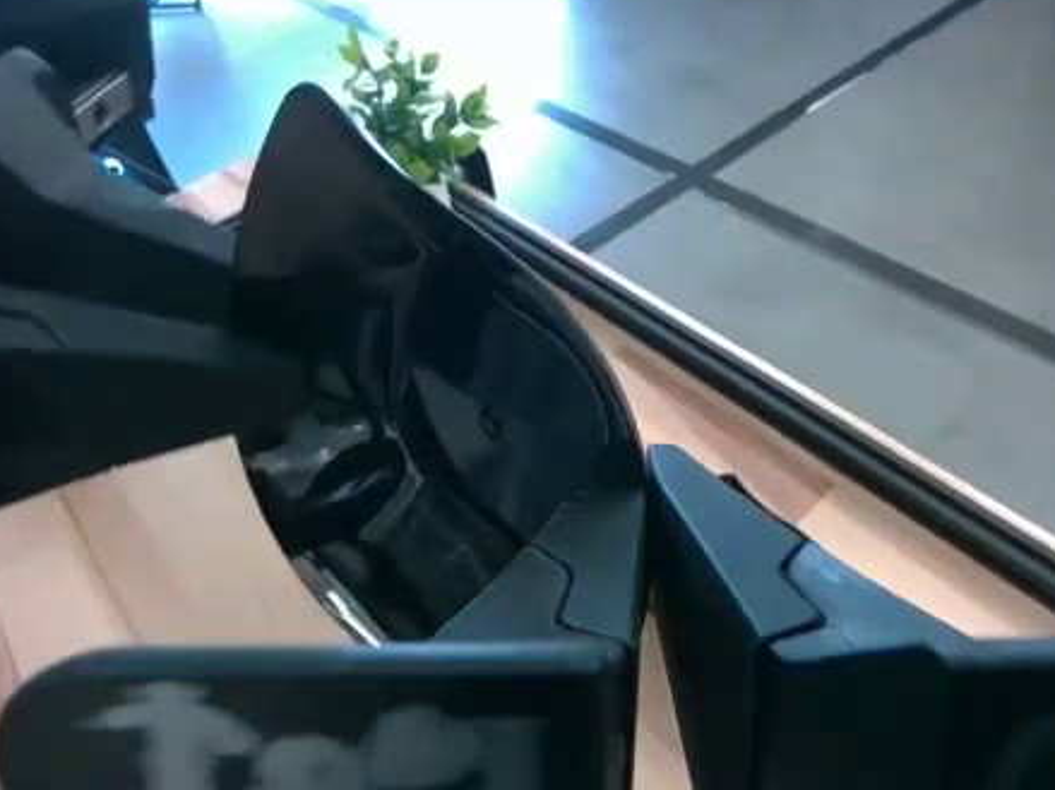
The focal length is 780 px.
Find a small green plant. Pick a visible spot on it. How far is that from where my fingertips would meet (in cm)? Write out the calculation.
Where the fingertips would meet: pixel (660, 485), depth ≈ 10.9 cm
Small green plant: pixel (426, 126), depth ≈ 57.2 cm
Ahead = object depth - fingertip depth = 57.2 - 10.9 = 46.3 cm
Right of the fingertips ≈ -12.6 cm
Down from the fingertips ≈ -18.4 cm
Distance = √(ahead² + right² + down²) = √(46.3² + (-12.6)² + (-18.4)²) = 51.4 cm
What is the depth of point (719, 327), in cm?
177.5
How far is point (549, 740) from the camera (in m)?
0.03
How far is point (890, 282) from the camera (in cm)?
184.4
